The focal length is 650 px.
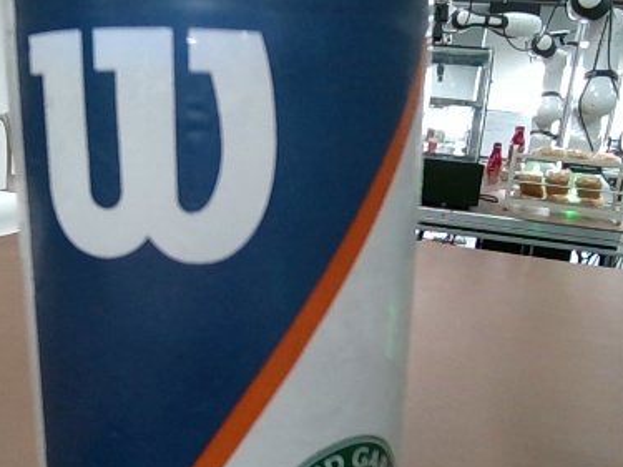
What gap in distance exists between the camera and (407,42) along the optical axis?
88 millimetres

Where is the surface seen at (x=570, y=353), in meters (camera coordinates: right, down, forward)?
(0.245, 0.114, 0.618)

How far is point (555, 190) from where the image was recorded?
1962 millimetres

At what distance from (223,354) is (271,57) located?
3.7 centimetres

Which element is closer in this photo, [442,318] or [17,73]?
[17,73]

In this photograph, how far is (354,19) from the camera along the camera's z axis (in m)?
0.081

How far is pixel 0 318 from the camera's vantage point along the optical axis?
531mm

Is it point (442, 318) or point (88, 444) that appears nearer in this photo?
point (88, 444)

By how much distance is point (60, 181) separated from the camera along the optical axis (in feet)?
0.272

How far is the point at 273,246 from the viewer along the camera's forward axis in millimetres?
81

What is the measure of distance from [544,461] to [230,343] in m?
0.369

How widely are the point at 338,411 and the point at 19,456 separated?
29.7 centimetres

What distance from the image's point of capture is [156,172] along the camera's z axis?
7.8 cm

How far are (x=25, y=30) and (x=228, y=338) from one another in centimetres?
4.7

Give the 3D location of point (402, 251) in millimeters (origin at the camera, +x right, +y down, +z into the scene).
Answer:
(13, 3, 92)

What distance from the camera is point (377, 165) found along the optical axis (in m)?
0.087

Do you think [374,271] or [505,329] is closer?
[374,271]

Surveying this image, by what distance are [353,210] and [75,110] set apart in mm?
37

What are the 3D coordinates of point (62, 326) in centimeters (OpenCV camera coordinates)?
(-3.5, 1.3, 8.7)

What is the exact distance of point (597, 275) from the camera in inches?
41.00
